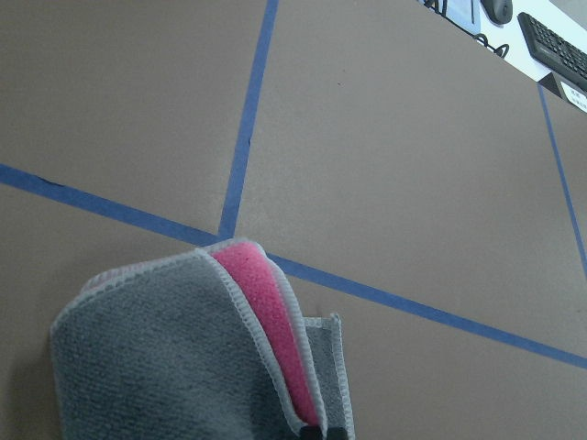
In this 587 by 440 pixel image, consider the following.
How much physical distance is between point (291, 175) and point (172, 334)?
5.74 inches

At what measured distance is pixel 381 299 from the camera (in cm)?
29.6

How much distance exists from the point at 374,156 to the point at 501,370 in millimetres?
194

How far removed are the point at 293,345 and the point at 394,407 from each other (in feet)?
0.36

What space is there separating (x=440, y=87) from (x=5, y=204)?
410 mm

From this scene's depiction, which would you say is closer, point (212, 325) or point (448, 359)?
point (212, 325)

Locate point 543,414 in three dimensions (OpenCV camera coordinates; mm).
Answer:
(194, 150, 328)

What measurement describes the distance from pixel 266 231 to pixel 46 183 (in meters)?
0.12

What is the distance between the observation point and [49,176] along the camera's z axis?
22.1 centimetres

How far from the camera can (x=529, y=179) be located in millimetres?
466

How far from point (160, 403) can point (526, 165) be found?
17.89 inches

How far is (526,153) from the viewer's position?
48.9cm

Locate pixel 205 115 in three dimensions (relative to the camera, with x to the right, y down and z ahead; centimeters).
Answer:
(-5.9, -7.1, 28.6)

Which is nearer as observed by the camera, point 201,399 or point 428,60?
point 201,399

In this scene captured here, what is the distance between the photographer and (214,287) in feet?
0.68

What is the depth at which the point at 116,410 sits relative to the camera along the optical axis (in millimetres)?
177

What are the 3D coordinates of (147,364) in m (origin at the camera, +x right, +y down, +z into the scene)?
(-0.064, 0.062, 0.185)

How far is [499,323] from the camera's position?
34.6 cm

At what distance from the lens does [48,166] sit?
8.77 inches

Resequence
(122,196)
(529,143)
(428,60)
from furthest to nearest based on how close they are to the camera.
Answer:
(529,143), (428,60), (122,196)

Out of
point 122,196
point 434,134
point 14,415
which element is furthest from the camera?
point 434,134

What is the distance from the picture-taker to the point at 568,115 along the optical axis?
23.41 inches

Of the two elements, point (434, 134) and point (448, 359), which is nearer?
point (448, 359)
